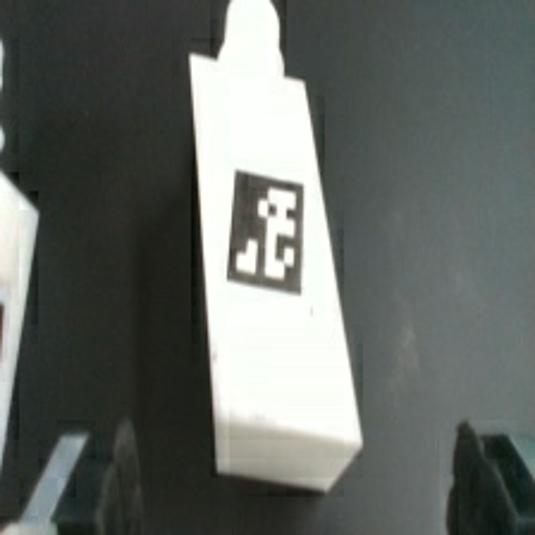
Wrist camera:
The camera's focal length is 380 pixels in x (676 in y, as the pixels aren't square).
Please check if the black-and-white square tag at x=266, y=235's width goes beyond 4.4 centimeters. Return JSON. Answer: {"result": false}
